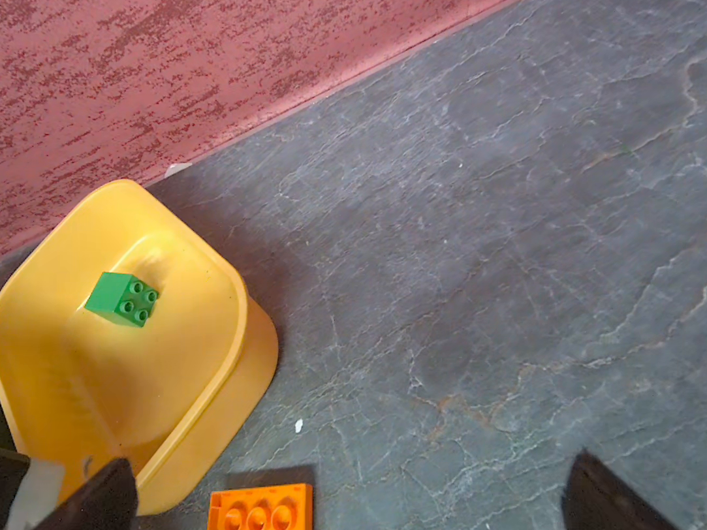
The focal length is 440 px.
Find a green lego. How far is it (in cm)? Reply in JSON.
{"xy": [123, 298], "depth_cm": 35.3}
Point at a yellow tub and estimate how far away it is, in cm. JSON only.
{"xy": [149, 393], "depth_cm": 33.4}
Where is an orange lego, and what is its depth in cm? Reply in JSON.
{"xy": [258, 518], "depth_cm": 25.5}
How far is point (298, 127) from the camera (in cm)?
43.0
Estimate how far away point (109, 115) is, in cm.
44.3
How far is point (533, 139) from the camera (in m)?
0.320
